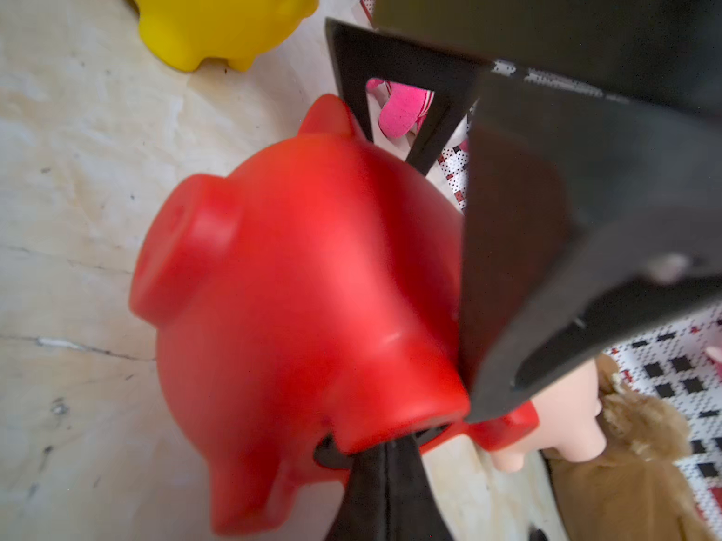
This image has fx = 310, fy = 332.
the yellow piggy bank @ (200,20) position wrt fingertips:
9 cm left, then 12 cm up, then 12 cm forward.
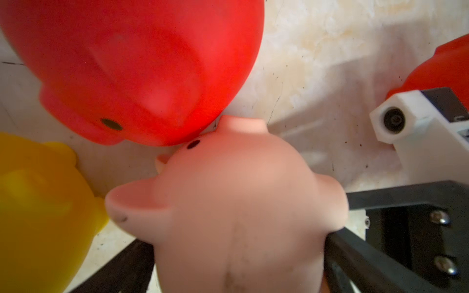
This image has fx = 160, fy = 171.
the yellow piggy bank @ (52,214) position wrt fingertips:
8 cm left, then 3 cm up, then 1 cm back.
